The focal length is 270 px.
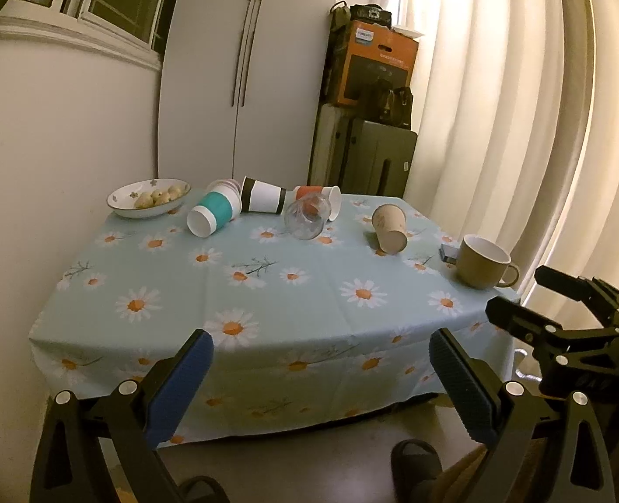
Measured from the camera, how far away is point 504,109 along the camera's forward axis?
0.751 m

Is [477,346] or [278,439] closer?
[477,346]

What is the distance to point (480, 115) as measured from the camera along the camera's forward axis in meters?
0.881

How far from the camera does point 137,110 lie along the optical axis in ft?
3.432

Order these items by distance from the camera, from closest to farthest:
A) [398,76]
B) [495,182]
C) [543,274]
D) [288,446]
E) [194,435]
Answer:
[543,274]
[194,435]
[288,446]
[495,182]
[398,76]

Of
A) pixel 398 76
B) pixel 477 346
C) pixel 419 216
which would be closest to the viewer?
pixel 477 346

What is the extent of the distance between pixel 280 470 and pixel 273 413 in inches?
9.78

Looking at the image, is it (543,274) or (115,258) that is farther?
(115,258)

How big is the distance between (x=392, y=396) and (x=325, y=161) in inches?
55.69

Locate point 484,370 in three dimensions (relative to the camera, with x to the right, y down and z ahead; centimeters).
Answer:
(5.9, 4.0, 7.1)

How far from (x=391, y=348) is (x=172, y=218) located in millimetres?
463

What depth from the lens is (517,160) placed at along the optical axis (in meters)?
0.735

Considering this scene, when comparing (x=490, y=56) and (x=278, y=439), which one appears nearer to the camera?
(x=278, y=439)

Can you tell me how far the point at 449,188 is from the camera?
1135 mm

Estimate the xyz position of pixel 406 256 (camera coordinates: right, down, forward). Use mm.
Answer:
(179, 10, 477)

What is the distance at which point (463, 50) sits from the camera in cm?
87.0

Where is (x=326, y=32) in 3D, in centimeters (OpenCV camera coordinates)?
(8.3, -137.3, 128.1)

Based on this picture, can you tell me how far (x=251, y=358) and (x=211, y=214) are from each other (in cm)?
25.6

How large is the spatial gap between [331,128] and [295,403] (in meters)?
1.473

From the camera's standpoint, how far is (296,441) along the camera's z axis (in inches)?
20.08

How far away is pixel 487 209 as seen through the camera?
927 millimetres

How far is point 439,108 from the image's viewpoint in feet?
3.662

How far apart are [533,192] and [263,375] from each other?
949mm
